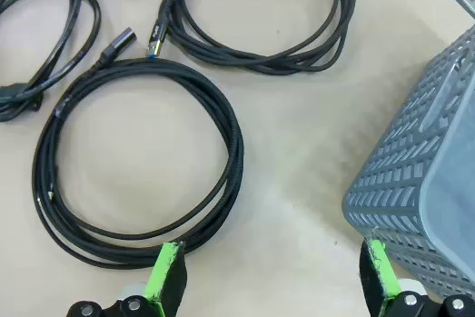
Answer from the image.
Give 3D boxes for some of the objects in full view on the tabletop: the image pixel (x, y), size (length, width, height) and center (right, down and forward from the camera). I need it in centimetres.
- coiled black cable: [92, 245], [17.4, 16.2, 2.1], [-8.2, 0.6, 23.8] cm

